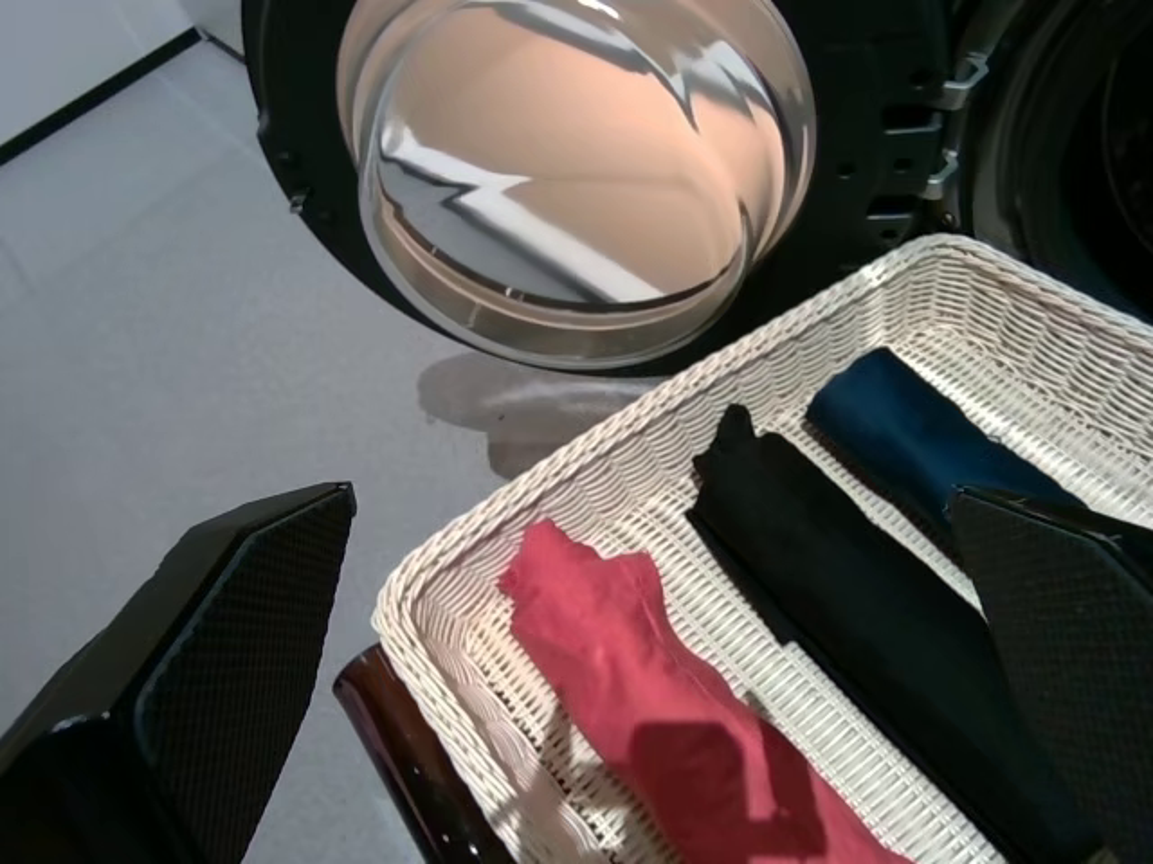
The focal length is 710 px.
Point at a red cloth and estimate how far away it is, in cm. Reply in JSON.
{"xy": [647, 704], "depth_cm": 33.0}
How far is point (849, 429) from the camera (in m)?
0.42
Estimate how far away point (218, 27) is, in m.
1.39
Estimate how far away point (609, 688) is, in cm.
33.9
